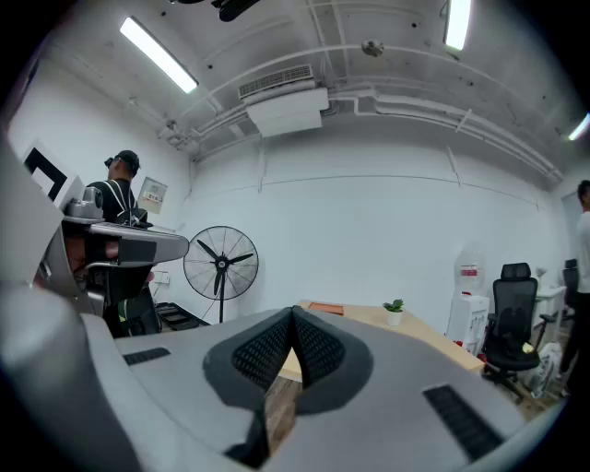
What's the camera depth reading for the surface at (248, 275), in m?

1.38 m

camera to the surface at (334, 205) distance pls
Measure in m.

1.41 m

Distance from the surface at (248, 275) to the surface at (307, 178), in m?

1.27 m

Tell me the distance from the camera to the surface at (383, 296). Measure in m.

1.10 m

